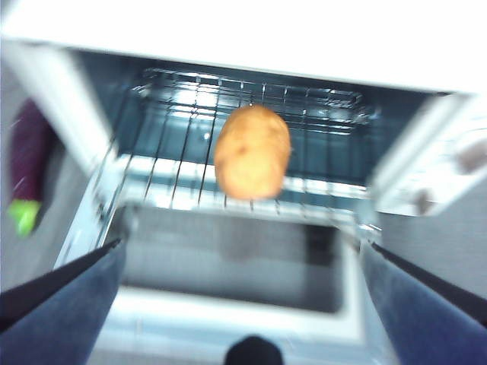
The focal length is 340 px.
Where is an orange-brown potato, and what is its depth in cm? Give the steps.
Location: (251, 151)
Edge pixels: (240, 199), (263, 106)
Span in the image = sqrt((263 - 240)**2 + (199 - 106)**2) = 96 px
Actual span ~ 7.8 cm
Distance = focal length * actual span / span in the image = 340 * 7.8 / 96 = 27.6 cm
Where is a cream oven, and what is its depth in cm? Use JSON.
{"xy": [228, 31], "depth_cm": 21.9}
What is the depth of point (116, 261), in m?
0.095
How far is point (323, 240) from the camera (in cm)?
37.1
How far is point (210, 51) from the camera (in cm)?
21.0
